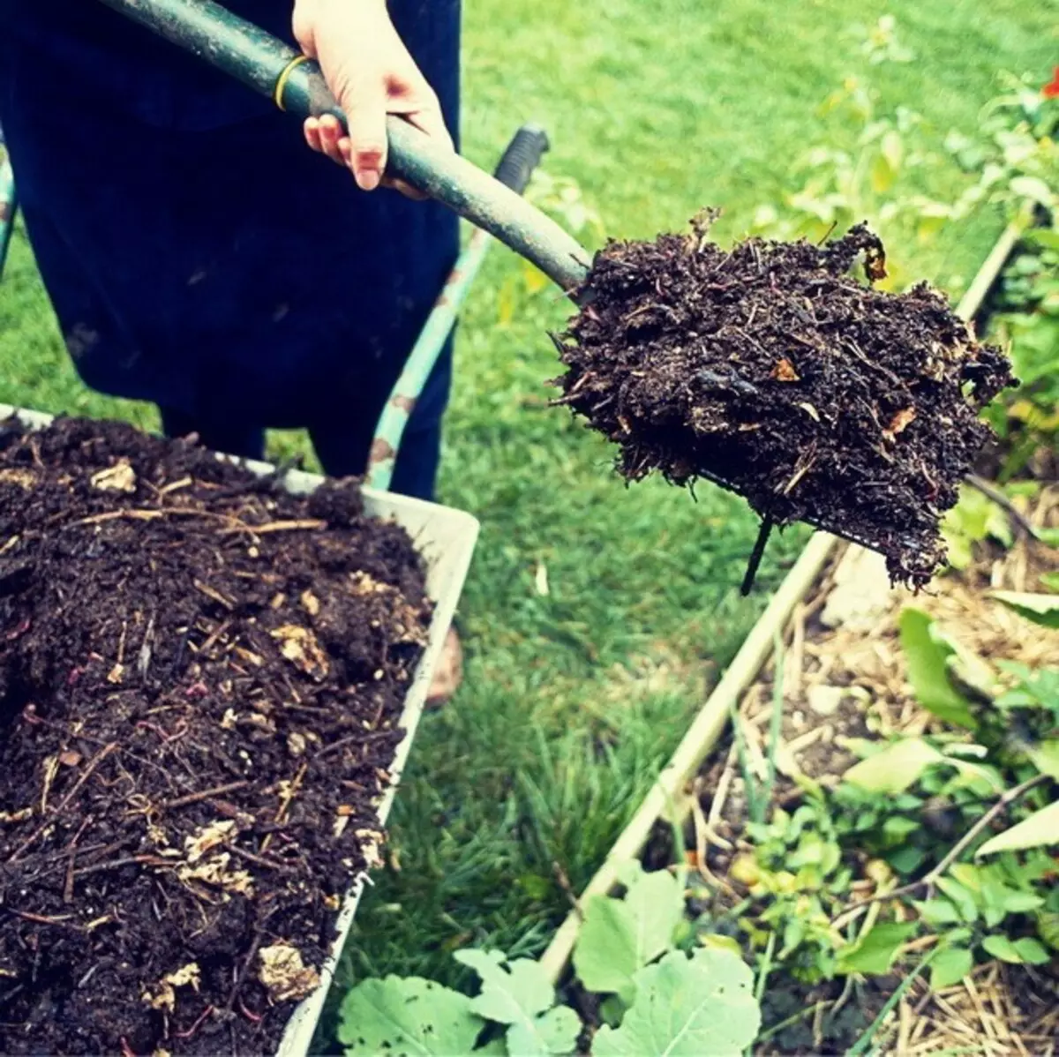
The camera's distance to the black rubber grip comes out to 1.8 meters.
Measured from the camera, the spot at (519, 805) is 2.0 meters away.
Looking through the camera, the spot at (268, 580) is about 1.6 meters away.
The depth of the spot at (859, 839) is 1.9 meters.
